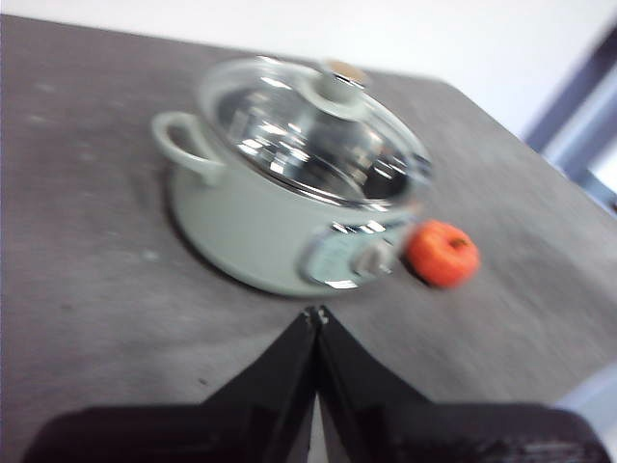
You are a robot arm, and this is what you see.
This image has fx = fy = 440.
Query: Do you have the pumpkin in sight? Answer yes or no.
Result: Yes.
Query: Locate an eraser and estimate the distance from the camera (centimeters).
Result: No eraser in this image.
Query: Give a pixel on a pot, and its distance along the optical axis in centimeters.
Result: (251,231), 36.1 centimetres
